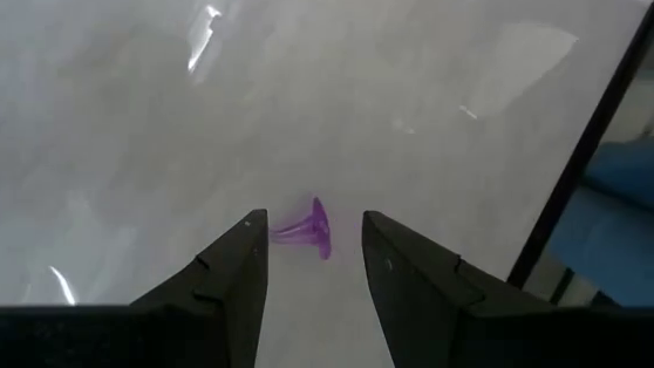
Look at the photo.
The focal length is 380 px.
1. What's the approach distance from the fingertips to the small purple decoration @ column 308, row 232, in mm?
About 34 millimetres
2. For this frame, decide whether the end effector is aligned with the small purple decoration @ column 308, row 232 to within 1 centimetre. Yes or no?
No
